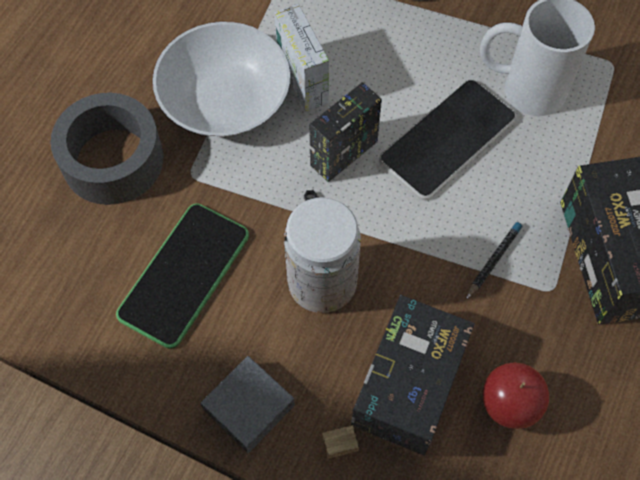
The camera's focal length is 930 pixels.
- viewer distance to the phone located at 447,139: 99 cm.
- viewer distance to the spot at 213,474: 165 cm.
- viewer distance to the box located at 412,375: 83 cm.
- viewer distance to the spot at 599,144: 100 cm.
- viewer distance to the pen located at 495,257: 93 cm.
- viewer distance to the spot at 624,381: 88 cm.
